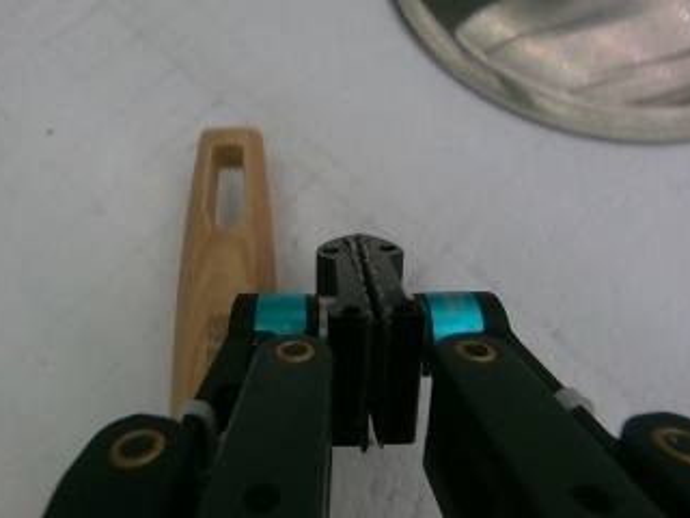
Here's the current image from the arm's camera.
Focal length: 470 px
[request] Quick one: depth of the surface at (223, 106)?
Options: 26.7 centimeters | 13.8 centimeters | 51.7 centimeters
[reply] 13.8 centimeters
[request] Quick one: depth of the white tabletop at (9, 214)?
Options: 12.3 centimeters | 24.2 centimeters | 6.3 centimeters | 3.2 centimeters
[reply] 12.3 centimeters
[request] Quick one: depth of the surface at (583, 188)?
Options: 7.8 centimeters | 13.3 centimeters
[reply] 13.3 centimeters
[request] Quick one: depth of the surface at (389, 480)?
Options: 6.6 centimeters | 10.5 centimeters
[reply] 10.5 centimeters
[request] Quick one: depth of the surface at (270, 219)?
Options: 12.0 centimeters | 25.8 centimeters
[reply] 12.0 centimeters
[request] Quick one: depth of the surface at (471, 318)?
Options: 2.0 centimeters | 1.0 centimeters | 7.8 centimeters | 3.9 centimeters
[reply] 7.8 centimeters
